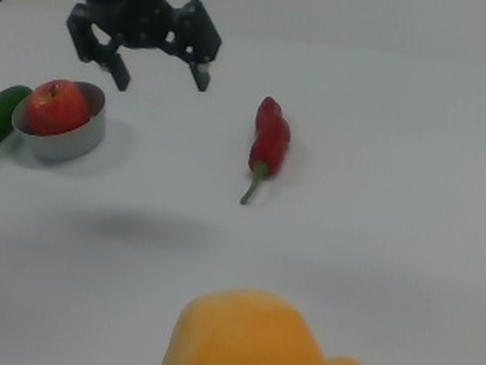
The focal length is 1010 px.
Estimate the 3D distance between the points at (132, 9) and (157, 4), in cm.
2.9
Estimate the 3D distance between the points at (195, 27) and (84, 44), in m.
0.131
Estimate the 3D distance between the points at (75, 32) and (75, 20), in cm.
1.4
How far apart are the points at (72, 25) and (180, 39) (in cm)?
10.9
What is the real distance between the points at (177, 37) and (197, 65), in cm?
3.6
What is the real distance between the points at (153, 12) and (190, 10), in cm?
3.6
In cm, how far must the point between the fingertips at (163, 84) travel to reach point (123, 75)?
4.5
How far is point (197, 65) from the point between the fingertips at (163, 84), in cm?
6.1
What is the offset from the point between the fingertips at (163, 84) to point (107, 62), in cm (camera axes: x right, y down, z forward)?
-5.6, -2.2, -2.0
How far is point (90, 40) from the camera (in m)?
1.047
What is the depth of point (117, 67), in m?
1.050
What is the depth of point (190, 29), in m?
0.966
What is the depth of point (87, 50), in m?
1.029
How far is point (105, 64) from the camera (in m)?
1.036
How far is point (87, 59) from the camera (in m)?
1.038
